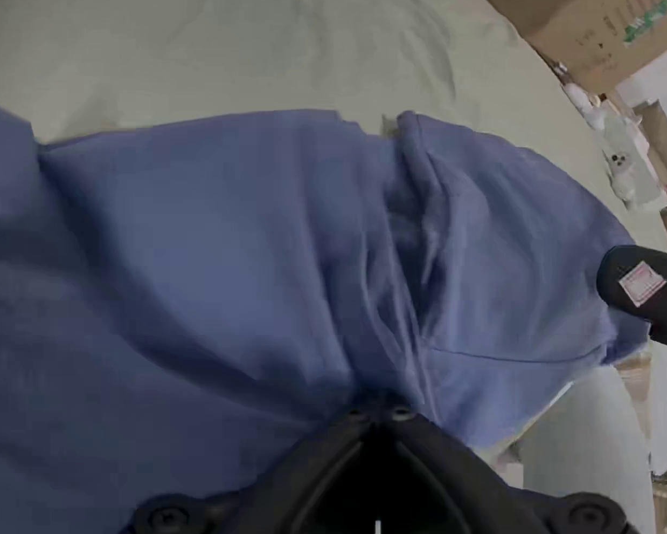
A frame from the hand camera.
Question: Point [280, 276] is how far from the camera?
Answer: Approx. 4.1 in

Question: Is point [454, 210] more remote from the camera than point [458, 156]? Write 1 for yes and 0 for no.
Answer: 0

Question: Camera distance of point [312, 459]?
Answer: Approx. 2.7 in

